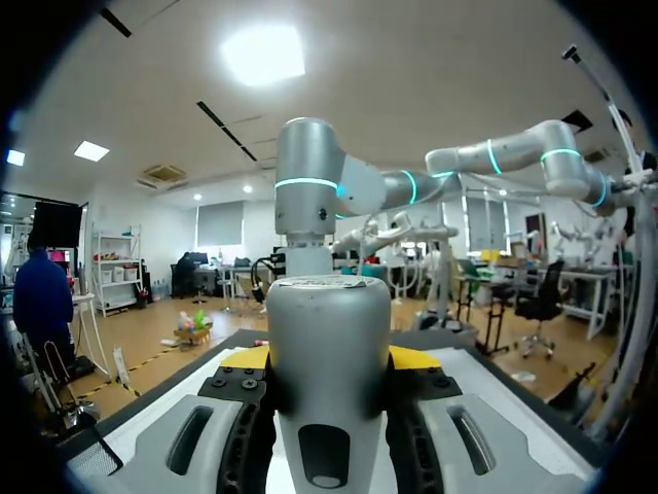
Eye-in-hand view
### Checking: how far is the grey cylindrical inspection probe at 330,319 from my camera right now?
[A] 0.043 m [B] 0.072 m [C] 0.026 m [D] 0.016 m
B

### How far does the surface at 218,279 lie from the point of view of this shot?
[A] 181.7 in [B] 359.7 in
A

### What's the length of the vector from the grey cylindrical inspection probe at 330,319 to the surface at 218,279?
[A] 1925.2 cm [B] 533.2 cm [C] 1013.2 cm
B

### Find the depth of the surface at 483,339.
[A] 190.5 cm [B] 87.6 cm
A

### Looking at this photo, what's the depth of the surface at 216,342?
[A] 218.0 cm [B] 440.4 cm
A

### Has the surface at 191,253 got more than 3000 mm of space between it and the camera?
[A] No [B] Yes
B

